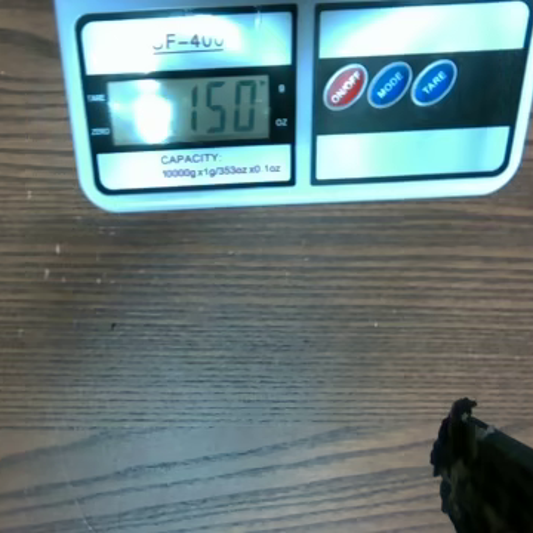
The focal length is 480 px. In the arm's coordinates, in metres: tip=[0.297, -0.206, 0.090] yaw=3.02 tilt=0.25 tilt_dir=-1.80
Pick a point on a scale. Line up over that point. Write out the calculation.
Scale: pixel (422, 154)
Spot straight below the gripper: (207, 301)
Gap right in the image ≈ 0.073 m
Gap up in the image ≈ 0.057 m
Image right, in the arm's axes = (cos(yaw), sin(yaw)) = (cos(3.02), sin(3.02)) = (-0.993, 0.121)
Image up, in the arm's axes = (-sin(yaw), cos(yaw)) = (-0.121, -0.993)
Move = gap right × image right + gap up × image up = 0.073 × (-0.993, 0.121) + 0.057 × (-0.121, -0.993) = (-0.079, -0.048) m
Target = tip + move = (0.297, -0.206) + (-0.079, -0.048) = (0.218, -0.254) m
Distance to move = √((-0.079)² + (-0.048)²) = 0.092 m
Lined up before moving (within 0.02 m)? 0.092 ≥ 0.02, so no
